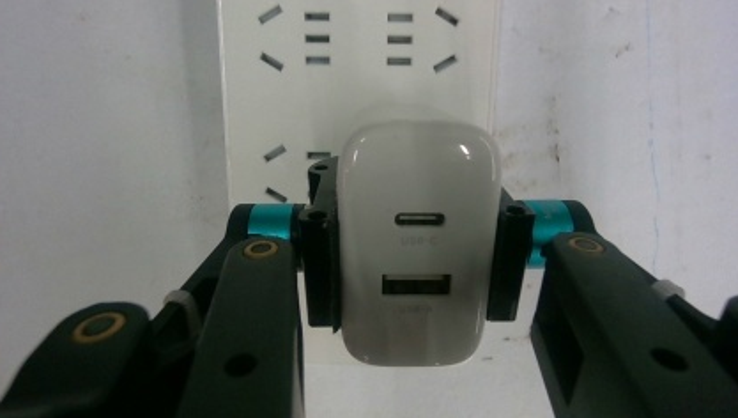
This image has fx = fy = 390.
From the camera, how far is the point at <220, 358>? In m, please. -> 0.051 m
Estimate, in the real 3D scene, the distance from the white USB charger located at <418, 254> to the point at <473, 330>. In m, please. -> 0.023 m
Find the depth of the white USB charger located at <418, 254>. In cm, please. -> 8.4 cm
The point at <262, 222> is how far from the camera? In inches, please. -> 3.3 in
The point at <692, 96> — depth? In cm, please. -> 15.0 cm
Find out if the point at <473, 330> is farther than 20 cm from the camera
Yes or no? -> no
